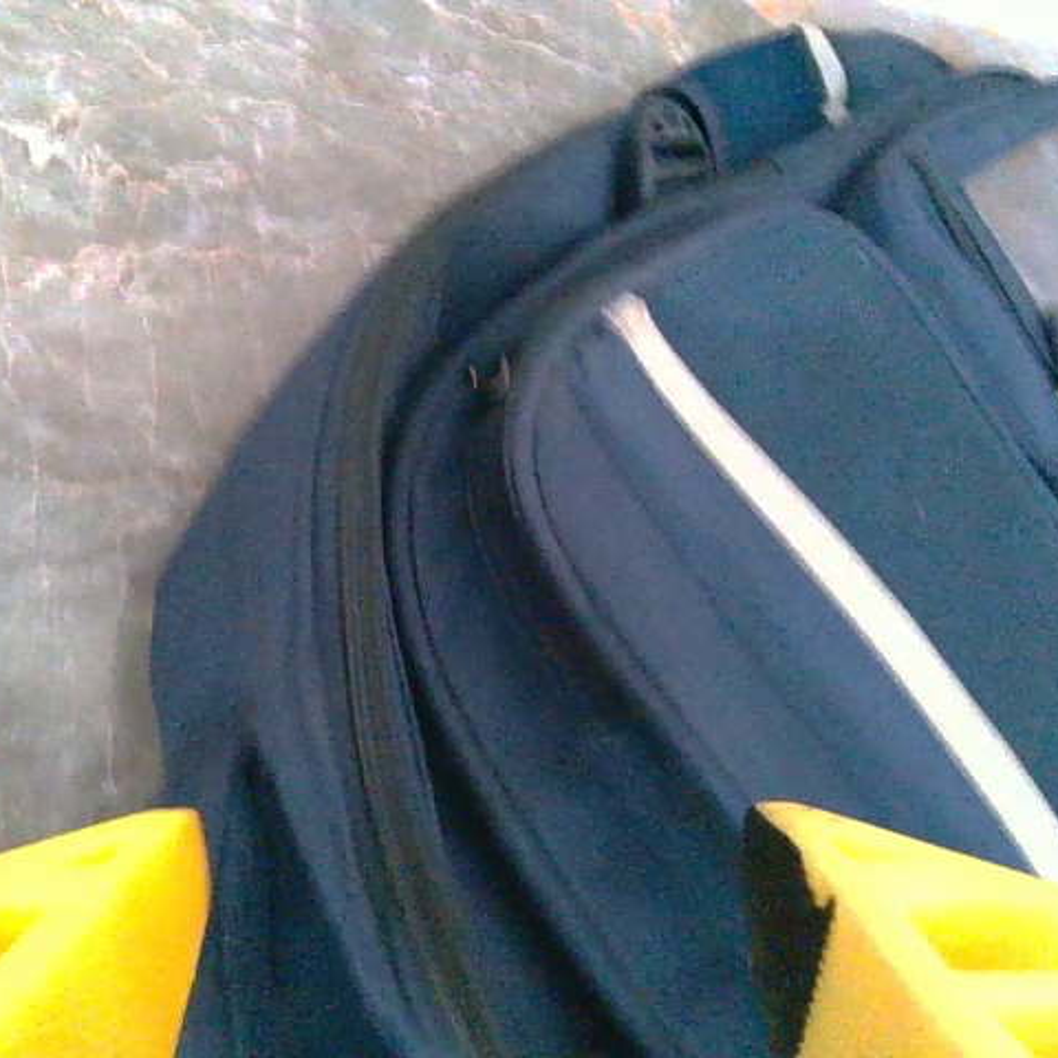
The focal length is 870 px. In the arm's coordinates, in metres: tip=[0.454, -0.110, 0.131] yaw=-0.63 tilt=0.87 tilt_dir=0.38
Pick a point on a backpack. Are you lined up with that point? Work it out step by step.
Backpack: pixel (686, 497)
Going straight down, the gripper lands at: (292, 821)
Gap right in the picture ≈ 0.071 m
Gap up in the picture ≈ 0.059 m
Picture right, in the arm's axes = (cos(yaw), sin(yaw)) = (cos(-0.63), sin(-0.63)) = (0.808, -0.589)
Picture up, in the arm's axes = (-sin(yaw), cos(yaw)) = (0.589, 0.808)
Move = gap right × picture right + gap up × picture up = 0.071 × (0.808, -0.589) + 0.059 × (0.589, 0.808) = (0.092, 0.006) m
Target = tip + move = (0.454, -0.110) + (0.092, 0.006) = (0.546, -0.104) m
Length of the move = √(0.092² + 0.006²) = 0.092 m
Lined up (within 0.02 m)? 0.092 ≥ 0.02, so no
